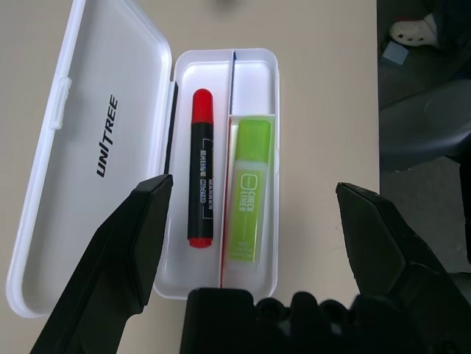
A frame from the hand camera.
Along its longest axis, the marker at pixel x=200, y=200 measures 124 mm.
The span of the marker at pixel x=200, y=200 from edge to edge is 16 mm.
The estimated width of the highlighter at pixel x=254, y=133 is 24 mm.
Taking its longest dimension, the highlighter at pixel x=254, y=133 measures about 109 mm.
